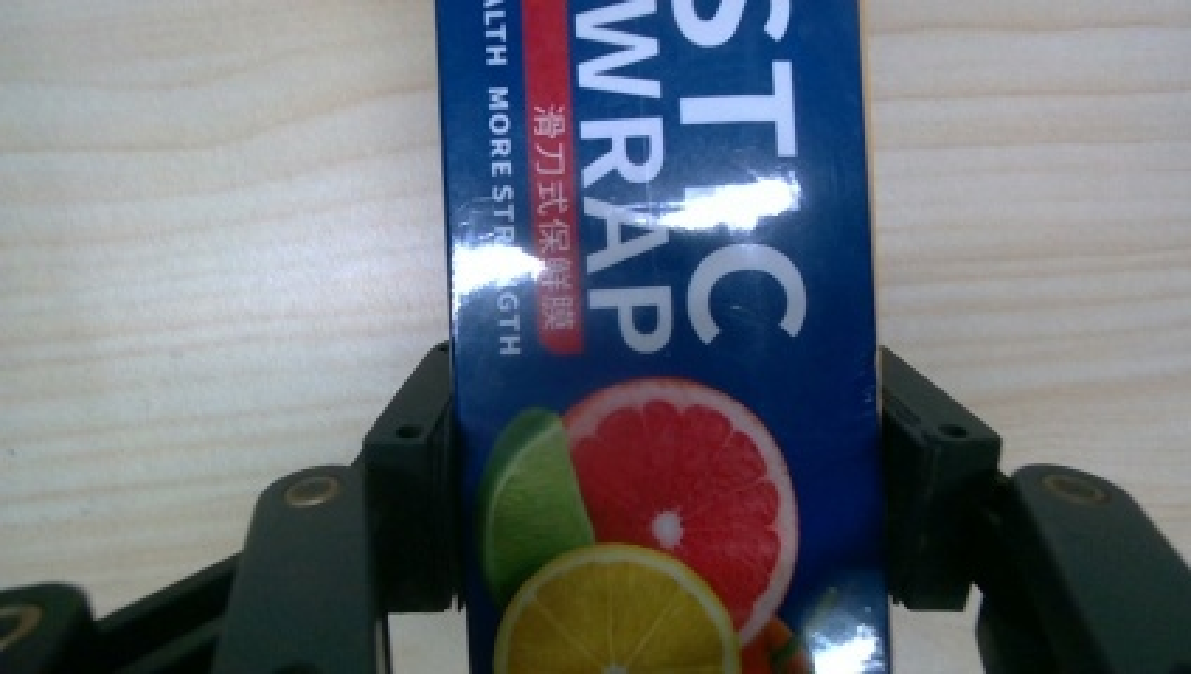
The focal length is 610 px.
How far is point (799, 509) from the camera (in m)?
0.08
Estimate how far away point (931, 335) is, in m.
0.13
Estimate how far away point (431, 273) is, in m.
0.12
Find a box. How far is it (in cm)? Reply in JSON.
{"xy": [664, 321], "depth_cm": 7.7}
